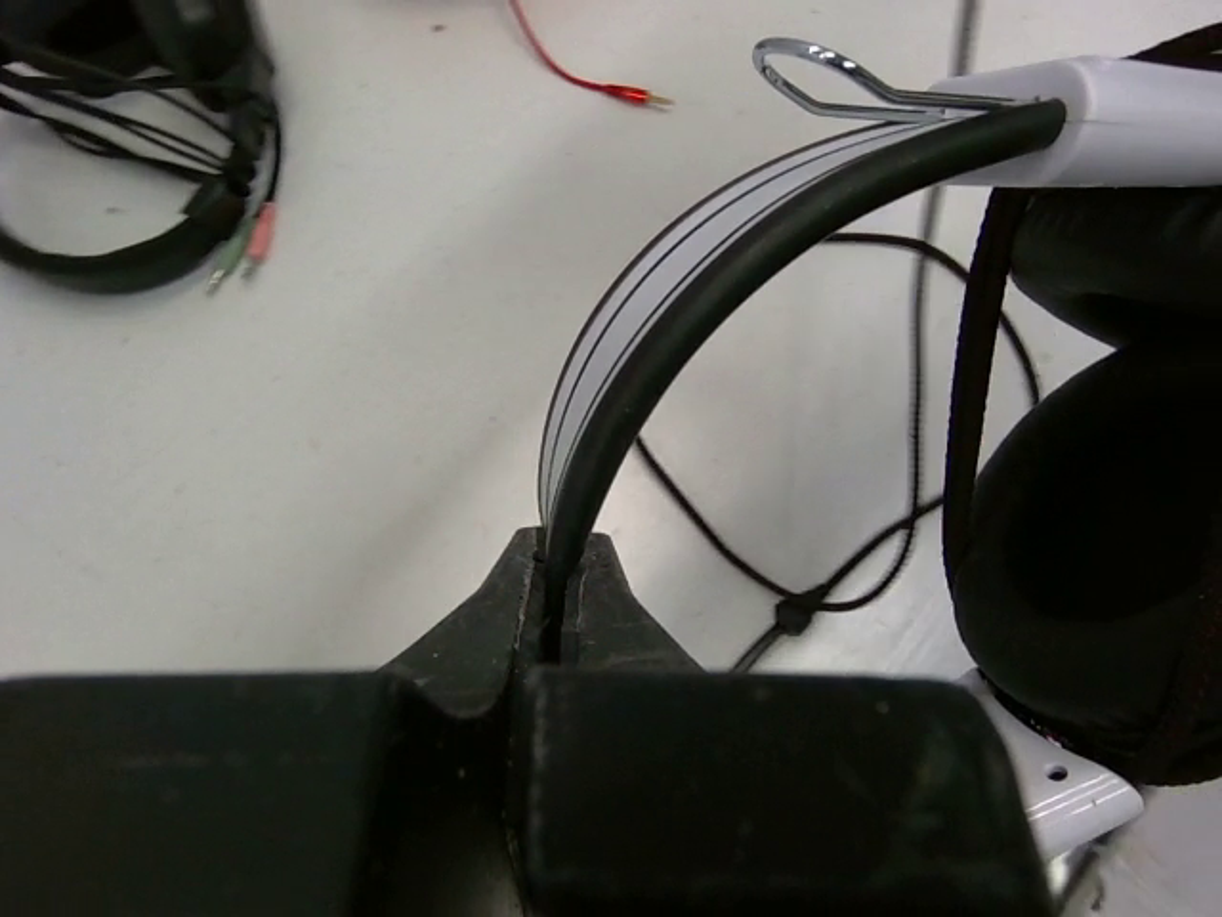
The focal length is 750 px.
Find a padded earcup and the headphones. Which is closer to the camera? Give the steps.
Padded earcup: pixel (1096, 511), depth ≈ 16.4 cm
Headphones: pixel (90, 46), depth ≈ 38.2 cm
Depths: 16.4 < 38.2
Closer to the camera: padded earcup
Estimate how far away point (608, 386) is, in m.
0.112
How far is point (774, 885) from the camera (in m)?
0.029
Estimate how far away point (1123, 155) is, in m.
0.110
